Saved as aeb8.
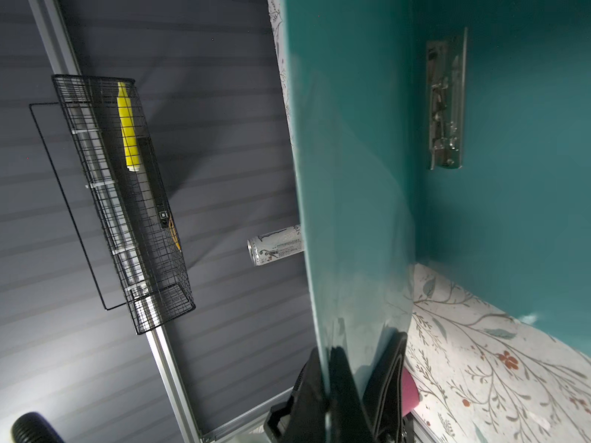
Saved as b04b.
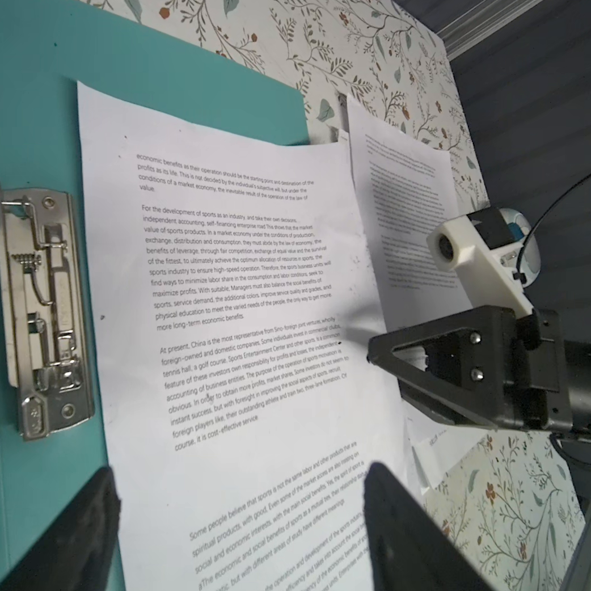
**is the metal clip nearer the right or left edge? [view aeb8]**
right

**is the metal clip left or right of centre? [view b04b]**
left

